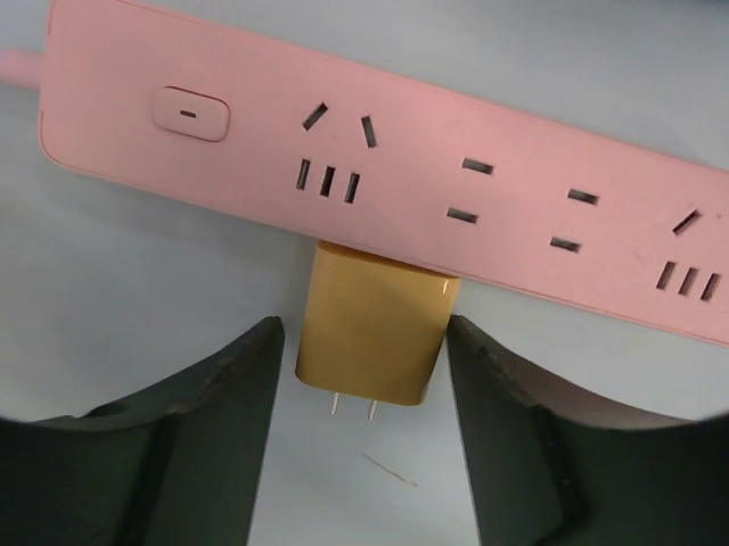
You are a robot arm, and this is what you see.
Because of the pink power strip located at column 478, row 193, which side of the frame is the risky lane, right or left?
right
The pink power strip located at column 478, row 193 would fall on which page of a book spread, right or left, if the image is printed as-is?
right
